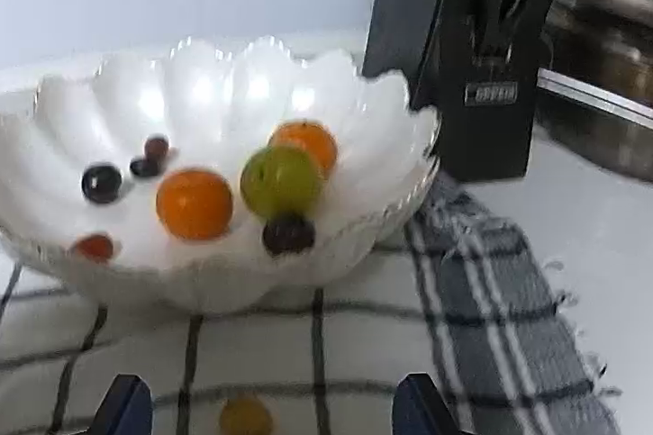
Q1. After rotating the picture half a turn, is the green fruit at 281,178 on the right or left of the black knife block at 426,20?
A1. right

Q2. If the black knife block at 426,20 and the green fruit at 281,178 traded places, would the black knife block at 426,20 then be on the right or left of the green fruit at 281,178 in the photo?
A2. left

